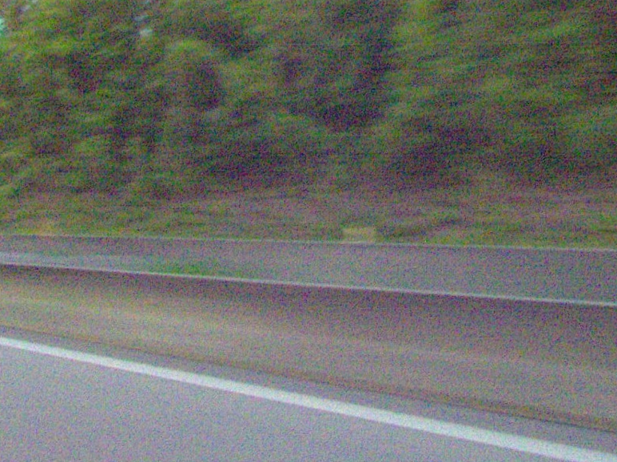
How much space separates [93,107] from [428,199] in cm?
3371

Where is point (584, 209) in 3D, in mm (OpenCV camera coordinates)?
(10864, -849, 31538)

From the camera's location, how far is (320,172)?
41.8m

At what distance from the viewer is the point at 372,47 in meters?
45.5

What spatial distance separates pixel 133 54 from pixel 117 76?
470cm

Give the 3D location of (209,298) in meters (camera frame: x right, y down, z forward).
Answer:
(-1.02, 0.67, 8.20)

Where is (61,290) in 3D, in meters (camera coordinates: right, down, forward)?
(-3.12, 0.72, 10.03)

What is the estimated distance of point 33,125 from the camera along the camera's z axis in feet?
249

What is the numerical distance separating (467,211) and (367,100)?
12.6 metres

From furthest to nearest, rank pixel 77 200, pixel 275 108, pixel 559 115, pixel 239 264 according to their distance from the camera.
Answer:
pixel 77 200 → pixel 275 108 → pixel 559 115 → pixel 239 264

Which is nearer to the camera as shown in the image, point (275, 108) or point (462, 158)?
point (462, 158)

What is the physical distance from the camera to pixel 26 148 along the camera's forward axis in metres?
67.1

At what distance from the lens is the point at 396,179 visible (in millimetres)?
40610

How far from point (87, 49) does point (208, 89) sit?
12.5m

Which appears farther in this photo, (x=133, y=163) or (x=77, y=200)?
(x=133, y=163)

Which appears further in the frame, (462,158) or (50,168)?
(50,168)

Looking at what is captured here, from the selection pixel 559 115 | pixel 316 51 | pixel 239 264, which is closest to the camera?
pixel 239 264

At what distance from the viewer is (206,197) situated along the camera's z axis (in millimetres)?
48458

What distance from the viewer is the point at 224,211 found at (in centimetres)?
4470

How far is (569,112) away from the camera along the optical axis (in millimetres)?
39307

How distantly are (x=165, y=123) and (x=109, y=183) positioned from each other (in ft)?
19.5

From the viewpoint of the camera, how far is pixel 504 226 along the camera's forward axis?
31848 mm

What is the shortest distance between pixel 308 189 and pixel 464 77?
10627 mm
